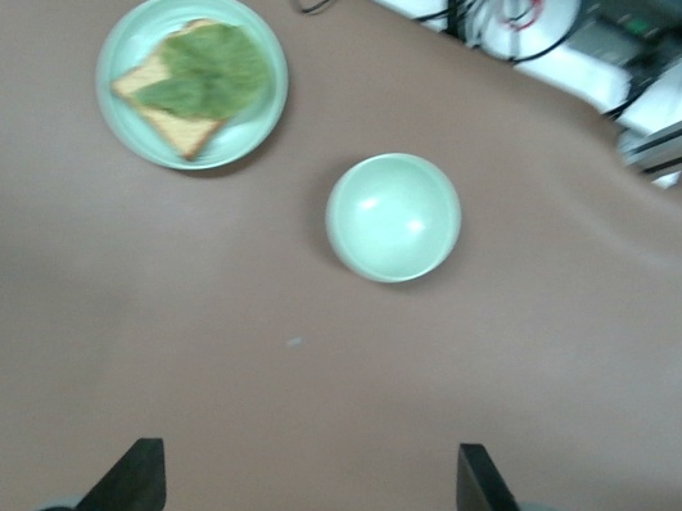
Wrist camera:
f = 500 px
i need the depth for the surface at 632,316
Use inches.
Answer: Depth: 23.4 inches.
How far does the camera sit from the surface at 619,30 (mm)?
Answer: It's roughly 551 millimetres from the lens.
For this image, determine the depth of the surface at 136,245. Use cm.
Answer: About 56.5 centimetres from the camera.
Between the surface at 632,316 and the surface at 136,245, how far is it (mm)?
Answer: Estimated: 591 millimetres.
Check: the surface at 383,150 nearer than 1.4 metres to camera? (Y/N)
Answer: Y
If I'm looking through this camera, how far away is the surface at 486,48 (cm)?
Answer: 60.6 centimetres.
